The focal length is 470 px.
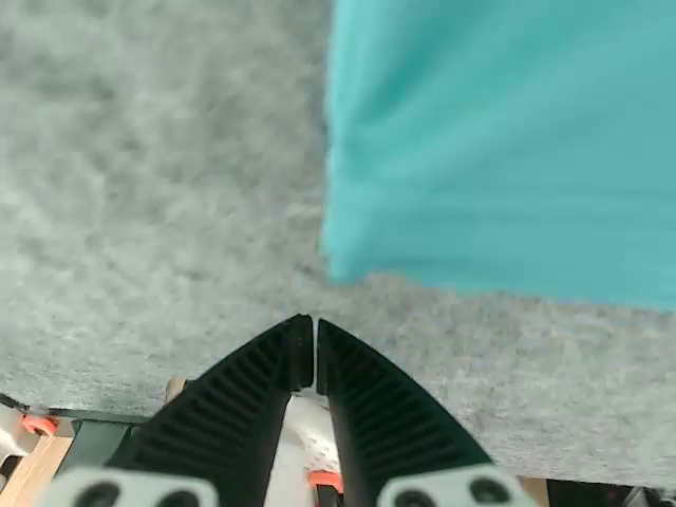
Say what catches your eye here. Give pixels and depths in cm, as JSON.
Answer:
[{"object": "teal shirt", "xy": [496, 148], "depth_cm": 8.7}]

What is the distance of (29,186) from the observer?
0.16 metres

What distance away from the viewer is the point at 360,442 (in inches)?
3.51

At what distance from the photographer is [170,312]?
0.657 ft

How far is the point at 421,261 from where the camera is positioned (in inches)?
4.20

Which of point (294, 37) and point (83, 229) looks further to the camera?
point (83, 229)

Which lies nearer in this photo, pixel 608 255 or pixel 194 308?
pixel 608 255

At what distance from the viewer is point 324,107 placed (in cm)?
12.1

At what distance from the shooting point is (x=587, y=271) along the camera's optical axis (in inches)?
4.23

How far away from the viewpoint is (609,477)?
0.26 m

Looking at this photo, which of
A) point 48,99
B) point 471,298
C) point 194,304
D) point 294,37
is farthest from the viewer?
point 194,304

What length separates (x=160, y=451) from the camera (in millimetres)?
83

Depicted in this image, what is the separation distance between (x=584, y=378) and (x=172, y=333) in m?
0.17

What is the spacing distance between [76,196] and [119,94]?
0.05 metres

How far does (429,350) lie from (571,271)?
0.10 metres

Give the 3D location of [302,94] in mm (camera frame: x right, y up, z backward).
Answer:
(-11, 40, -119)

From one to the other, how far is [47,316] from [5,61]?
0.432 ft

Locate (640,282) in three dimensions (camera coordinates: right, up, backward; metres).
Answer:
(0.067, -0.007, -0.109)
